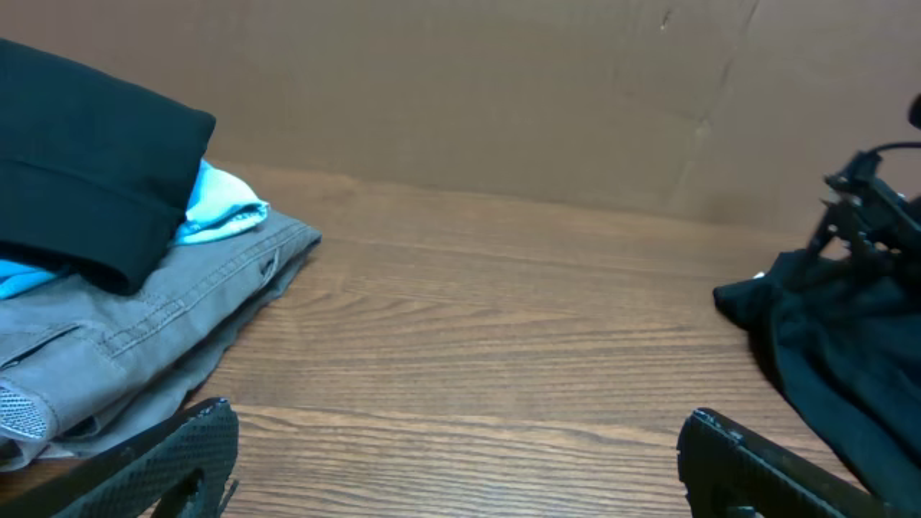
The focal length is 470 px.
Operator: If the black fabric at column 104, row 143 is the target, which direction of camera turn would correct the aim, right or left?
Robot: left
Operator: After a quarter turn to the right, which edge would the grey garment at column 94, row 343 be closer to, the bottom or top?
Robot: top
Operator: When the black fabric at column 104, row 143 is dragged toward the photo's centre, which side of it trails, right or left?
Robot: left
